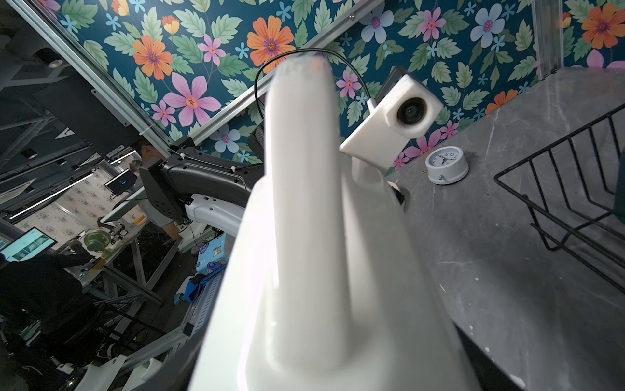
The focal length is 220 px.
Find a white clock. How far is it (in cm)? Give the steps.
Location: (446, 162)
Opposite edges: (439, 148), (452, 182)
Size in the image = sqrt((452 - 439)^2 + (182 - 148)^2) = 36 px
Physical size: about 9.1 cm
Distance from the camera = focal length * physical size / size in the image = 220 * 9.1 / 36 = 55.6 cm
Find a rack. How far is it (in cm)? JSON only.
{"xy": [582, 209], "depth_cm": 32.9}
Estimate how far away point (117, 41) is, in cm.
52.5
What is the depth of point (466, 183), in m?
0.48
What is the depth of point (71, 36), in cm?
50.9
